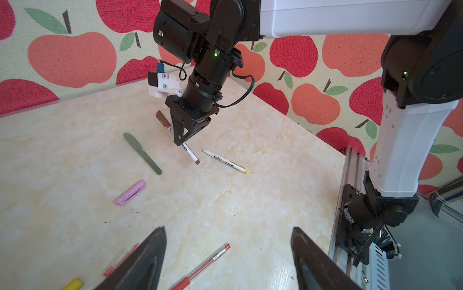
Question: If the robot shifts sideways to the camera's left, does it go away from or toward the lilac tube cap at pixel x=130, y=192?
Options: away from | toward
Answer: toward

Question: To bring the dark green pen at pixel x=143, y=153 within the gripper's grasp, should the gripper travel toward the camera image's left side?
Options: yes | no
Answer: yes

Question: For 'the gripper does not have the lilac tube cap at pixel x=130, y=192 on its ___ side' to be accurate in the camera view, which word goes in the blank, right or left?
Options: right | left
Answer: right

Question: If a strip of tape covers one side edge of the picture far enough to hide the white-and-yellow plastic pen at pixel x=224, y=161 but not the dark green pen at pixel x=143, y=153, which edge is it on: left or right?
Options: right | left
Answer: right

